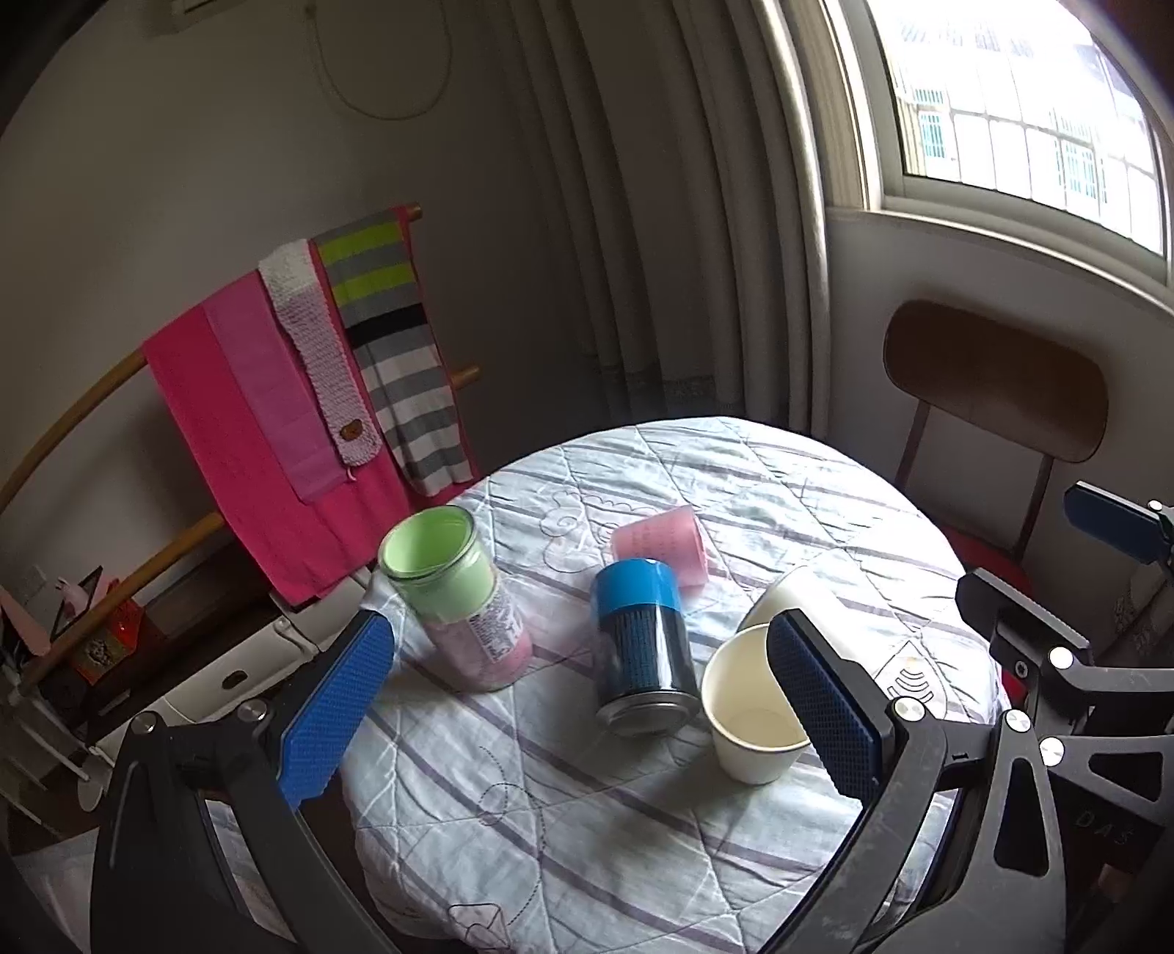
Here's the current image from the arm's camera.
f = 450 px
<question>For this image, determine the depth of the quilted round table at [587, 829]. Give it in mm.</question>
<answer>208 mm</answer>
<question>I'm wondering how far the pink cup at [664, 543] is from the quilted round table at [587, 829]. Give it in mm.</question>
<answer>204 mm</answer>
<question>Set the gripper width for the blue-capped dark can at [642, 646]: how wide is it, in mm?</question>
<answer>55 mm</answer>
<question>Camera-to-blue-capped dark can at [642, 646] range, in mm?</question>
<answer>248 mm</answer>
